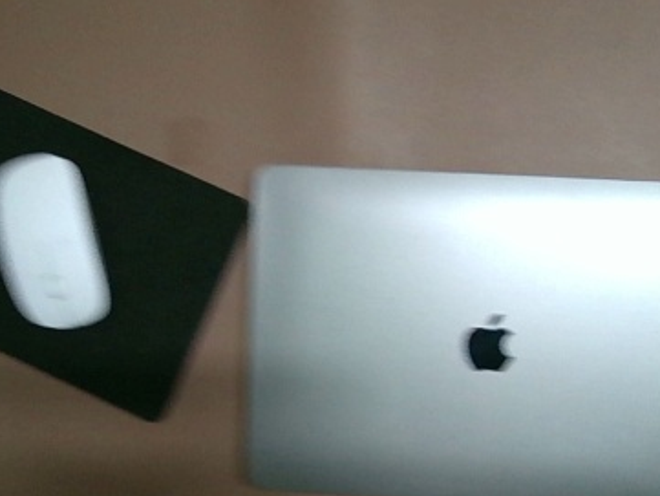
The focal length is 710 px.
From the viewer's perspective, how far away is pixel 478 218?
0.450 meters

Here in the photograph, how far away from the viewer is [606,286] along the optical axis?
0.443 m

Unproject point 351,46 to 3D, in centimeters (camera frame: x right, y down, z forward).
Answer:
(1.4, -12.5, 46.2)

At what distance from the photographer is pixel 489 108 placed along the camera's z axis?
0.455 metres

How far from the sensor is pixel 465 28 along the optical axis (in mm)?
458

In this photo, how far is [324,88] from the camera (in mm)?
462

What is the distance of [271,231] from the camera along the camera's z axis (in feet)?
1.500

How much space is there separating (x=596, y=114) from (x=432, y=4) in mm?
123

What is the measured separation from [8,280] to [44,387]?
75 mm

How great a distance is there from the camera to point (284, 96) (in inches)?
18.27

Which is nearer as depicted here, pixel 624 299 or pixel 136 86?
pixel 624 299

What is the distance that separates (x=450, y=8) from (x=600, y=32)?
0.306ft

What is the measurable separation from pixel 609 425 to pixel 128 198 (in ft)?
1.123

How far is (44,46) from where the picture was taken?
47.5cm

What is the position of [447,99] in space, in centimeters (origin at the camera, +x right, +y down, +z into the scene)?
(7.3, -9.2, 45.7)

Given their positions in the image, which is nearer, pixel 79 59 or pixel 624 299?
pixel 624 299

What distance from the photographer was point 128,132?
1.541 ft

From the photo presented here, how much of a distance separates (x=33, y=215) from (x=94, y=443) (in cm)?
15.5

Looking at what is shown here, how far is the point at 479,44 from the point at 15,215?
0.311 meters

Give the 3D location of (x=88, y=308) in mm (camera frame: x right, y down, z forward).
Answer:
(-156, 39, 454)
